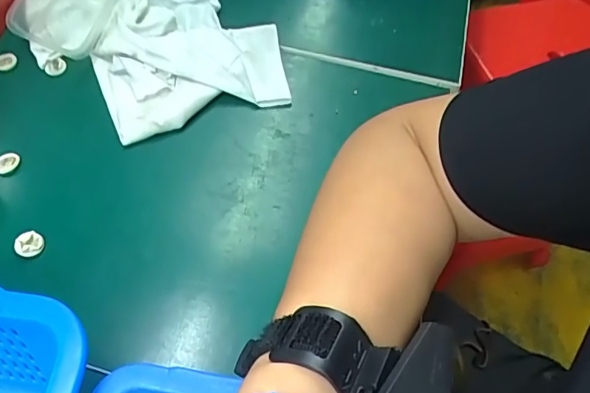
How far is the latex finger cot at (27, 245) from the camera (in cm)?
39.0
